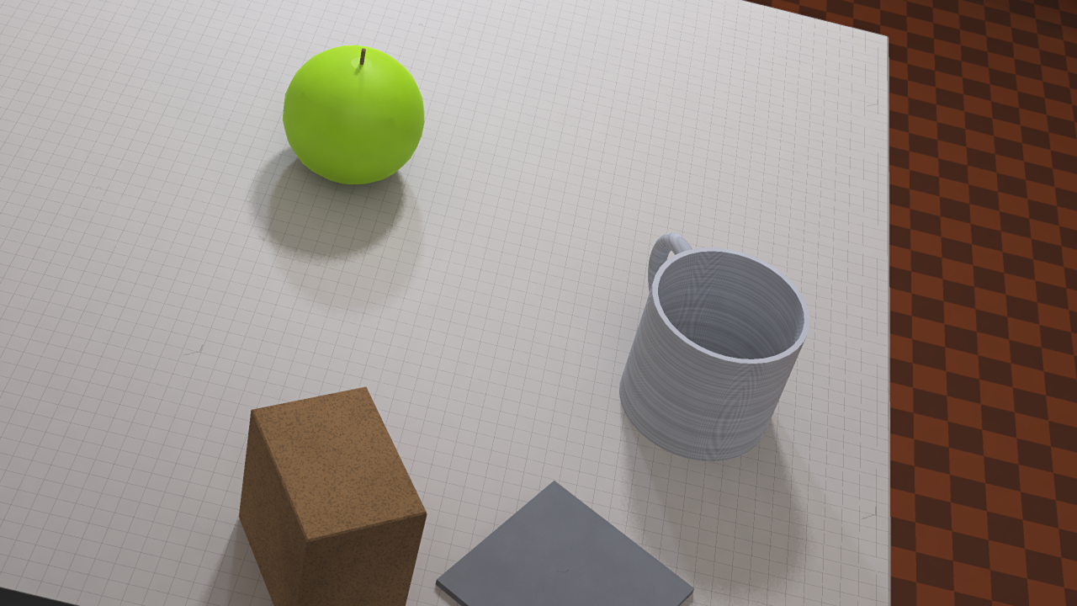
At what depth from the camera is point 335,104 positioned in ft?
3.250

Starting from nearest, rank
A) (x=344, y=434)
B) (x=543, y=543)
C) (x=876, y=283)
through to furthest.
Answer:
(x=344, y=434) < (x=543, y=543) < (x=876, y=283)

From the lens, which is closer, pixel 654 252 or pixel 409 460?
pixel 409 460

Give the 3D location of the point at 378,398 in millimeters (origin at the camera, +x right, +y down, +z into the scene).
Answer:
(-86, 51, 929)

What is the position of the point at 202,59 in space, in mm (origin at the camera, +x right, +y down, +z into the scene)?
(-213, -154, 1102)

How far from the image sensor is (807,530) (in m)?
0.921

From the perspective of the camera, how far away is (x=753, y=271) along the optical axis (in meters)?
0.951

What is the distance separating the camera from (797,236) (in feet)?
3.578

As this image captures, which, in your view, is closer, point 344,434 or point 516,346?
point 344,434

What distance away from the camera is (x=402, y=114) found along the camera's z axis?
1004 mm

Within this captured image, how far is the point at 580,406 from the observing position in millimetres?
953

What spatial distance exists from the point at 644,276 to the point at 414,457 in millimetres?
207

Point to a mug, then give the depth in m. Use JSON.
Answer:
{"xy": [722, 319], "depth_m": 0.980}

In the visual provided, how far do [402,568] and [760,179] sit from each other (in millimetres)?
432

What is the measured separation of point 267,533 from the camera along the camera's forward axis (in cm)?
81.1

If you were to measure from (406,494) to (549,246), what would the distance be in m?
0.292

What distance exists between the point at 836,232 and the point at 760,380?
0.752 feet

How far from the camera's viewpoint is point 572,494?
903mm
